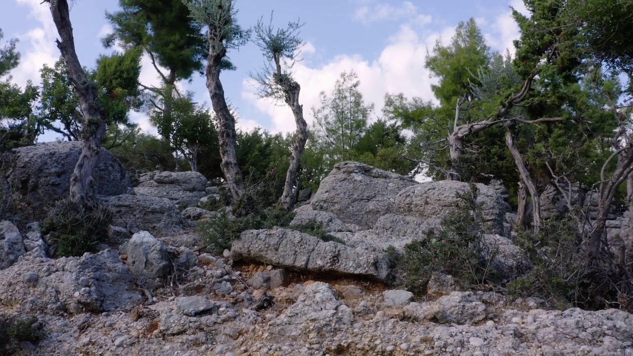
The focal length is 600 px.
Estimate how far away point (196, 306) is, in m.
5.801
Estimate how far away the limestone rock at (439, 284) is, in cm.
620.7
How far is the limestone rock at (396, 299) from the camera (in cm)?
596.1
